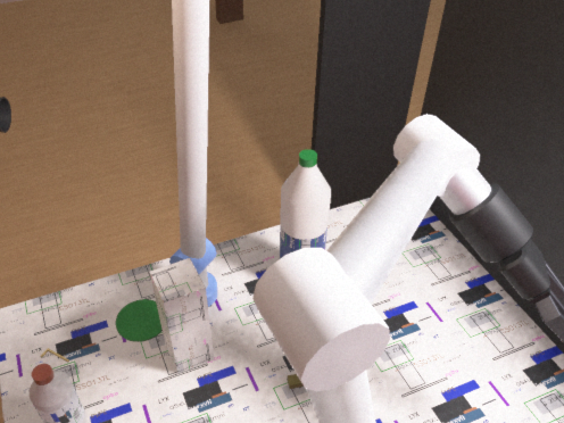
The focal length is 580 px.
Operator: Please identify which of the spot at (399, 338) and the spot at (164, 314) is nearest the camera. Format: JSON
Robot: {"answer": "spot at (164, 314)"}
Operator: State how much farther from the camera the spot at (348, 30) is than the bottle at (57, 401). (in centimeters) Format: JSON
Robot: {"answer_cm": 105.5}
Operator: Based on this photo, what's the distance between the spot at (123, 328) and the bottle at (57, 401)? (in centimeters) Format: JSON
Robot: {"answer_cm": 24.1}
